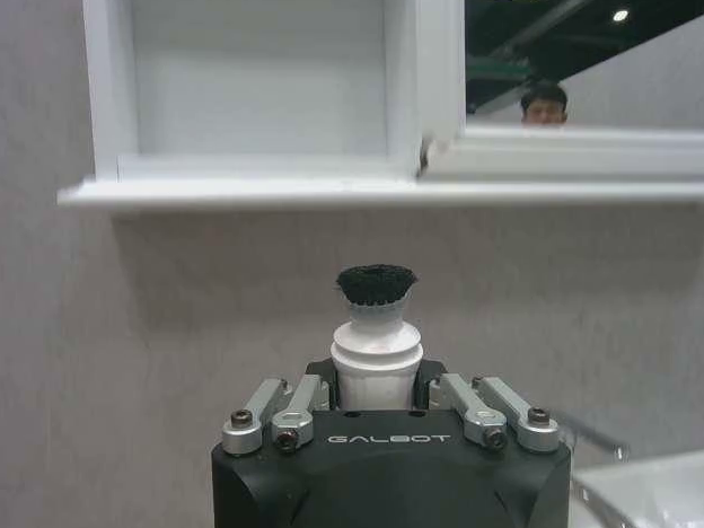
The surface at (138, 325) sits 482 millimeters from the camera.
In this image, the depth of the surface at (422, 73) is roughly 419 millimeters.
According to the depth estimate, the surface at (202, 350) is 497 millimeters from the camera.
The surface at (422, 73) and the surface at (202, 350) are 368 millimeters apart.
